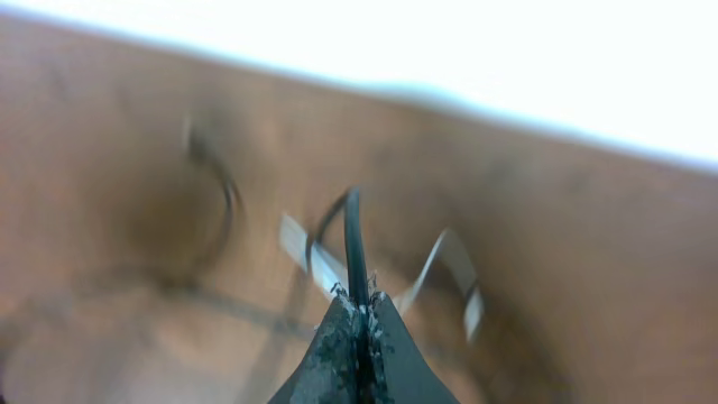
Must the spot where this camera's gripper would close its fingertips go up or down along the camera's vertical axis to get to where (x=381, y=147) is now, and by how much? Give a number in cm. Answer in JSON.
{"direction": "up", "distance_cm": 9.6}

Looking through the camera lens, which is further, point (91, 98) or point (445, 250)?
point (91, 98)

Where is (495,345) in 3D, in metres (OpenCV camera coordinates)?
(0.129, 0.134, 0.336)

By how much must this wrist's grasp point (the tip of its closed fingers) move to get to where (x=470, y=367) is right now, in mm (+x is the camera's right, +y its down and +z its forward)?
(103, 115, 230)

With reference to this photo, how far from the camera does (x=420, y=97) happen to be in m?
0.462

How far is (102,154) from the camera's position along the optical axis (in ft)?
1.285

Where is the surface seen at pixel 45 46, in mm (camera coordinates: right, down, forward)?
(-389, -193, 453)

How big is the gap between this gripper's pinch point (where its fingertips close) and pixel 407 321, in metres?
0.261

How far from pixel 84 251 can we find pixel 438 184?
14.28 inches

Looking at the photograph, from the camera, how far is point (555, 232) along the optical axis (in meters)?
0.392

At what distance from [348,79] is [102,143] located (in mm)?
292

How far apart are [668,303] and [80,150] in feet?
2.089

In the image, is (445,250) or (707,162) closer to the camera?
(445,250)

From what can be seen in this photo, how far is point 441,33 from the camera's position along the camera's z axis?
0.380 metres

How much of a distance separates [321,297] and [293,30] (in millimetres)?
299

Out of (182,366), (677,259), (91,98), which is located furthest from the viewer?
(91,98)

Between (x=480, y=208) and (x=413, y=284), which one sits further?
(x=480, y=208)

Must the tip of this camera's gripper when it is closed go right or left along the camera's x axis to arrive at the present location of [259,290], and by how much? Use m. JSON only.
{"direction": "left", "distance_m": 0.090}

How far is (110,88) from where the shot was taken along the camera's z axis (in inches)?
17.01

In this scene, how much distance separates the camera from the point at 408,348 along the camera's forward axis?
0.229 feet

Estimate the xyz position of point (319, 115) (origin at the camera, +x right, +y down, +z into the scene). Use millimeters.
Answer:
(-44, -102, 437)

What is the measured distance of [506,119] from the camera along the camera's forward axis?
0.457 metres

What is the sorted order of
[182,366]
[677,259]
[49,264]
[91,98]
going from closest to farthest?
1. [182,366]
2. [49,264]
3. [677,259]
4. [91,98]

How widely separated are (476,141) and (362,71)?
0.533 feet

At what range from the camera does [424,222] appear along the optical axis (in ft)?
1.263

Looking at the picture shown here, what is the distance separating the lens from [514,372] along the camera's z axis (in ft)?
1.071

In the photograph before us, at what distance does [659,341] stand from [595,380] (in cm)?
8.3
